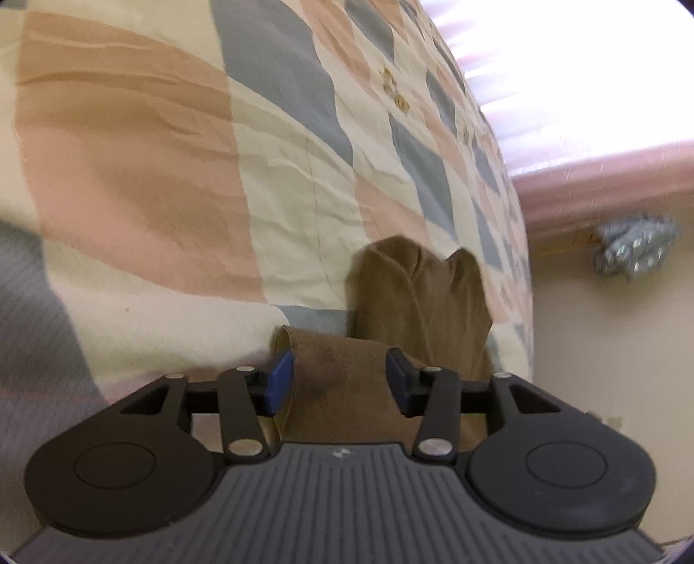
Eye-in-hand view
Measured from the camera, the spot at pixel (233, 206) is 16.6 centimetres away.
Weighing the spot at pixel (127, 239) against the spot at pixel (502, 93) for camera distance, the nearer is the spot at pixel (127, 239).
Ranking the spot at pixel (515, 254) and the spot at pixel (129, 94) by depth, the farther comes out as the spot at pixel (515, 254).
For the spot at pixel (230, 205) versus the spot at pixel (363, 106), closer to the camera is the spot at pixel (230, 205).
